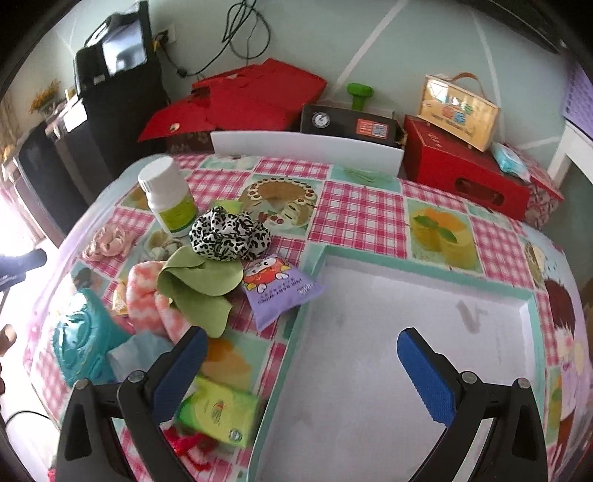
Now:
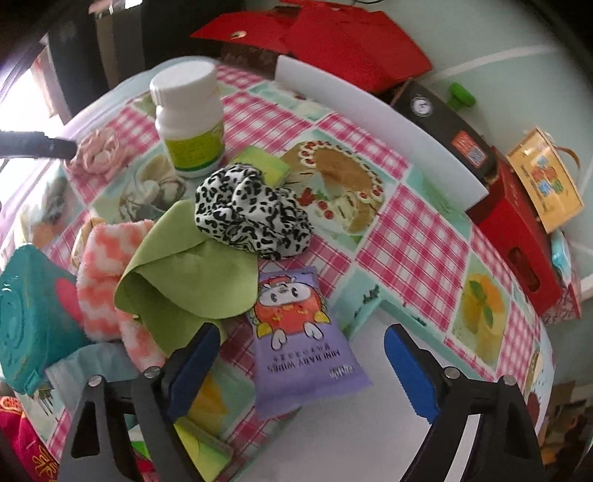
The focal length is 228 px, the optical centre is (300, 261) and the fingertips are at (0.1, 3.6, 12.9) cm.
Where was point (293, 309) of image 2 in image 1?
[267, 270]
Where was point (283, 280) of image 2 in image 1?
[258, 262]
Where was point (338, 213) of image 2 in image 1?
[286, 218]
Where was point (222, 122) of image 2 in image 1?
[190, 193]
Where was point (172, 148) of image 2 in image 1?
[164, 218]
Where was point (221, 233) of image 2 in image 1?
[212, 251]
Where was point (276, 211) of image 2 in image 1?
[238, 223]
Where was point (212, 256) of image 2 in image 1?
[211, 268]
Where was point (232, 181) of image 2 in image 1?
[208, 219]
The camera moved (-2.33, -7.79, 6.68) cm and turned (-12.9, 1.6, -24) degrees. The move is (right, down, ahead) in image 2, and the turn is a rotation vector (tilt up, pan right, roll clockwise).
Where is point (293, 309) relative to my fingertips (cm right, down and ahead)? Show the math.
Match in image 1: (267, 270)
Lens distortion: small
Without the rotation = (267, 270) rotated by (12.9, -1.6, 24) degrees = (270, 203)
Shift in y = 203 - 309 = -106 px
Pixels from centre = 203 - 261 = -58 px
Depth = (focal length * move down - pixels from centre * move ahead) / shift = (228 * (-7.79) - (-58) * 6.68) / (-106) = (-1776.12 - (-387.44)) / (-106) = -1388.68 / (-106) = 13.1 cm
Right of the camera = (x - centre x) * depth / focal length = (293 - 300) * 13.1 / 228 = -0.4 cm
Down from the camera = (y - centre y) * depth / focal length = (309 - 261) * 13.1 / 228 = 2.8 cm
Offset = (right, down, depth) - fingertips = (-0.4, 2.8, 13.1) - (0.1, 3.6, 12.9) = (-0.5, -0.8, 0.2) cm
Between the fingers? yes
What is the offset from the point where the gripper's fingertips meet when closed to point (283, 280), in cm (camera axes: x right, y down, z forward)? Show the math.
Match in image 1: (258, 262)
Lens distortion: small
Without the rotation = (258, 262) rotated by (12.9, -1.6, 24) degrees = (264, 192)
Shift in y = 192 - 280 = -88 px
Pixels from centre = 192 - 261 = -69 px
Depth = (focal length * move down - pixels from centre * move ahead) / shift = (228 * (-7.79) - (-69) * 6.68) / (-88) = (-1776.12 - (-460.92)) / (-88) = -1315.2 / (-88) = 14.9 cm
Right of the camera = (x - centre x) * depth / focal length = (283 - 300) * 14.9 / 228 = -1.1 cm
Down from the camera = (y - centre y) * depth / focal length = (280 - 261) * 14.9 / 228 = 1.2 cm
Offset = (right, down, depth) - fingertips = (-1.1, 1.2, 14.9) - (0.1, 3.6, 12.9) = (-1.2, -2.4, 2.0) cm
Between the fingers? no
